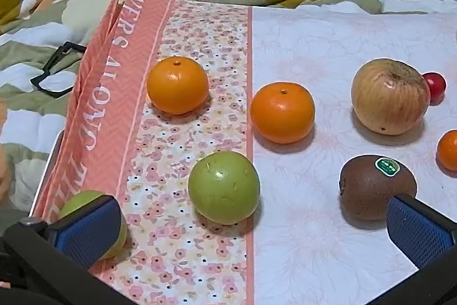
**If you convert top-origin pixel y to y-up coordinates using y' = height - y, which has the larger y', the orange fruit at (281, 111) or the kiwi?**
the orange fruit

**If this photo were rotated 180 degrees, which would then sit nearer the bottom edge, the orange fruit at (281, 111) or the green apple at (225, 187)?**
the orange fruit

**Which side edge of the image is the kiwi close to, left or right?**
right

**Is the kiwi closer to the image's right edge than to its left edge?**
yes

